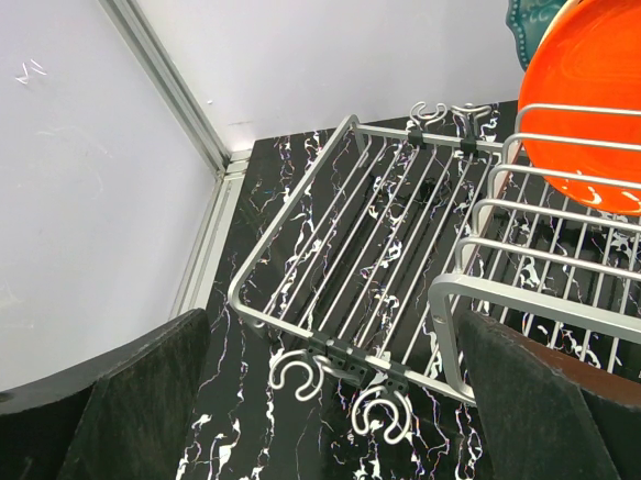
To slide the red-orange plate at (601, 55) to the nearest side edge of the photo, which way should it move, right or left?
right
Is a leftward sweep from the image centre the one that risks meeting the red-orange plate at (601, 55)?
no
